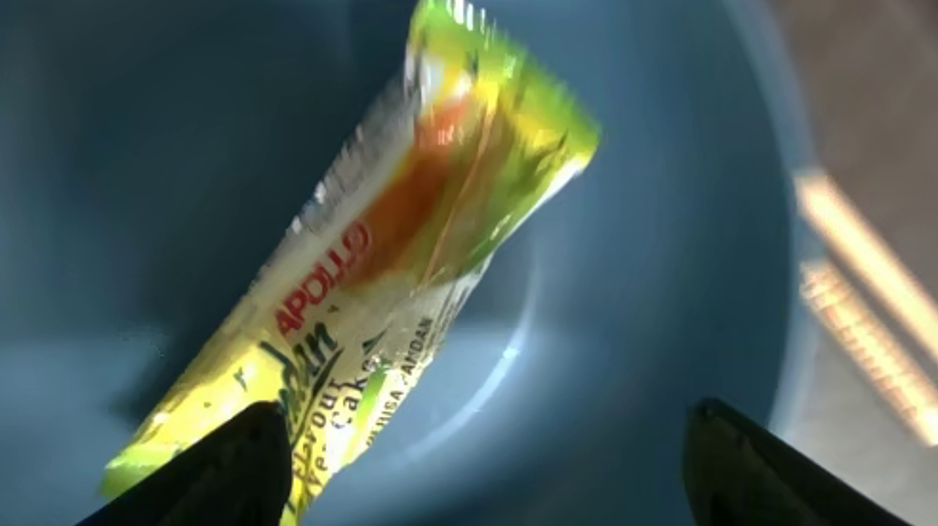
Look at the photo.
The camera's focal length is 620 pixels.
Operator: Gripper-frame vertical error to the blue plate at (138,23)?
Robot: up by 4.8 cm
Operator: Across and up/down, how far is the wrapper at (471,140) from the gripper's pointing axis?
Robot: left by 0.1 cm, up by 2.9 cm
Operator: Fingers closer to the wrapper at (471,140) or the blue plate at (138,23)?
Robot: the wrapper
